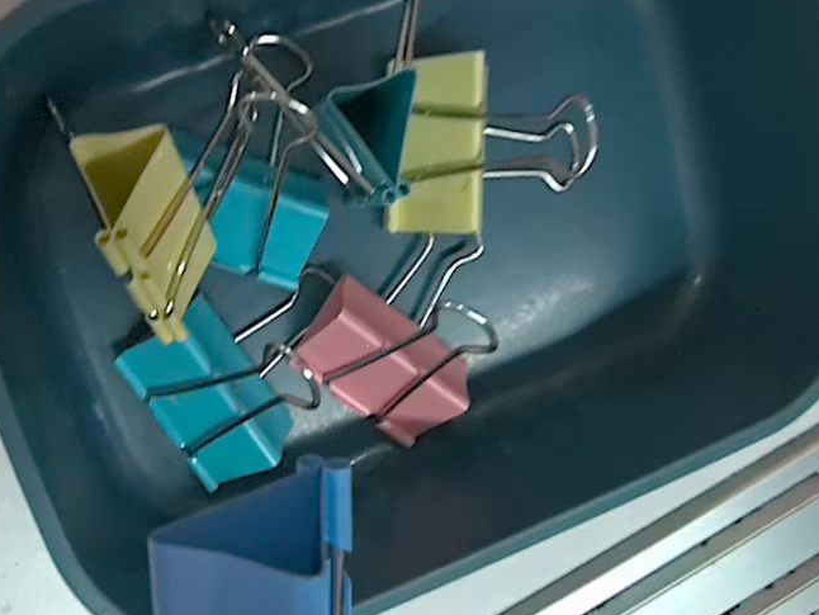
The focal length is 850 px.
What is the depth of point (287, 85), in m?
0.264
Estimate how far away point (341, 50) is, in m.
0.268
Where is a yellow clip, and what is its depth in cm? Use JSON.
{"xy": [131, 162], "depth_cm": 21.2}
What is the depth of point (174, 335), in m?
0.233
